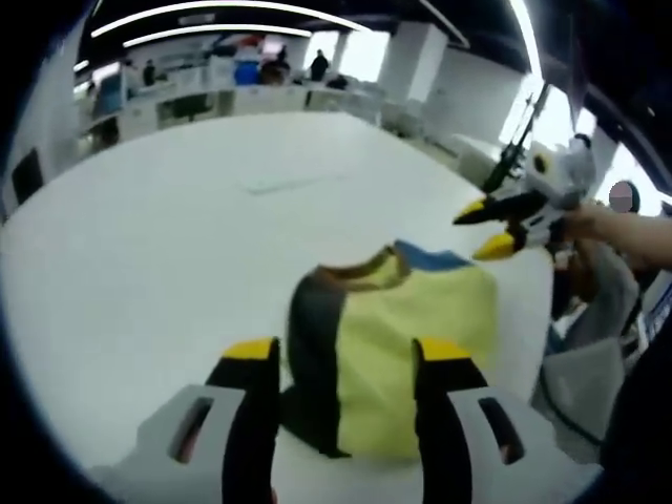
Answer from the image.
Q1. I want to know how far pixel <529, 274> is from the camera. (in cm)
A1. Around 41.0 cm.

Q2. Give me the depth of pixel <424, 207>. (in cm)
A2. Around 48.4 cm.

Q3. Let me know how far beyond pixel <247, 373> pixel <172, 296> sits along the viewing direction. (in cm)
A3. Around 13.5 cm.

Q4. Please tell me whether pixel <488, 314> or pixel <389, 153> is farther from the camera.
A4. Pixel <389, 153>.

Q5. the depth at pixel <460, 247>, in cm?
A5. Around 40.8 cm.

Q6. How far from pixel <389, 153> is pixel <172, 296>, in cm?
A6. Around 71.6 cm.

